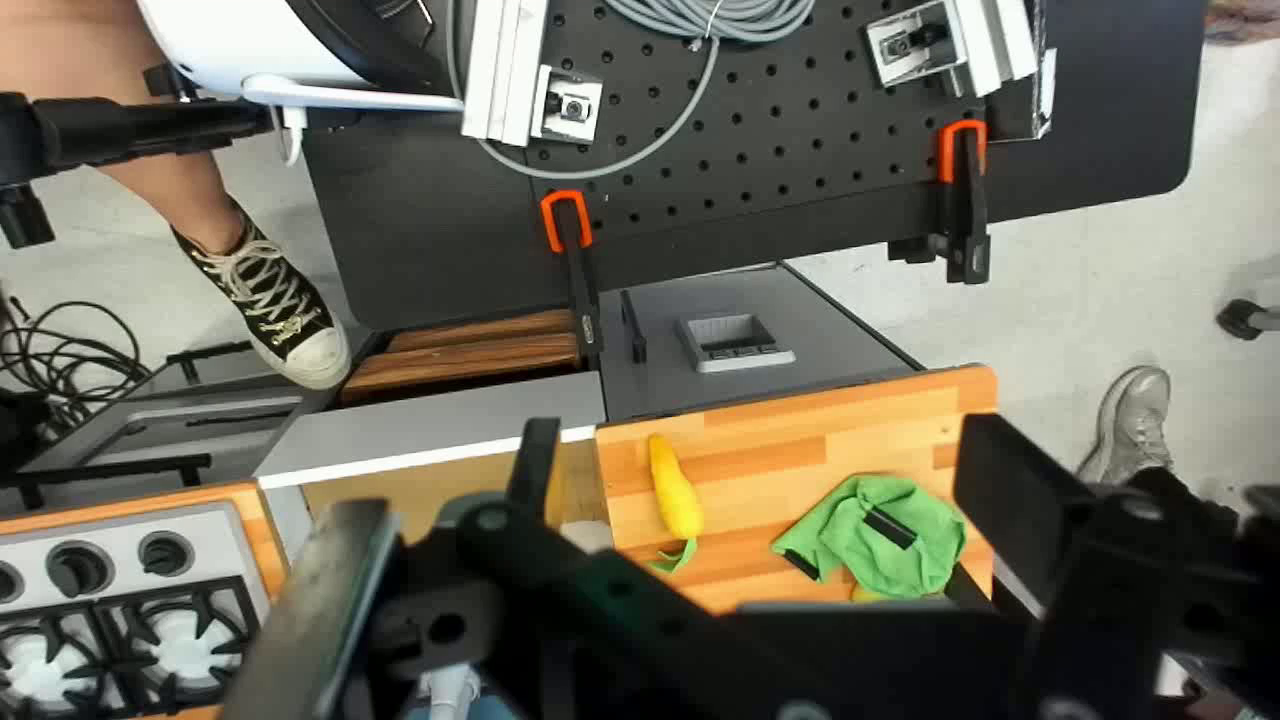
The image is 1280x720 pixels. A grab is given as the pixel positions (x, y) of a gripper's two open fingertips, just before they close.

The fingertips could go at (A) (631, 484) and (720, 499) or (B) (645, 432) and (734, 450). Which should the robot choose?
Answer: A

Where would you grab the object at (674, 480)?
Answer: [[650, 507], [706, 492]]

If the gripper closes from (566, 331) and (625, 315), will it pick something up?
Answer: No

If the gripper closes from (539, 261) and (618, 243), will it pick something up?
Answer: Yes

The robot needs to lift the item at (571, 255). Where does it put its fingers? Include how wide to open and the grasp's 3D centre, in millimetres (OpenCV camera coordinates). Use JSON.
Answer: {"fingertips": [[553, 260], [605, 246]], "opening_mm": 44, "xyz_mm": [-50, -88, 605]}

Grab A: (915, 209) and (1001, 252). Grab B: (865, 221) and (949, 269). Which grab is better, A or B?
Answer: A

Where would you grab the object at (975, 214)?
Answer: [[927, 212], [988, 198]]

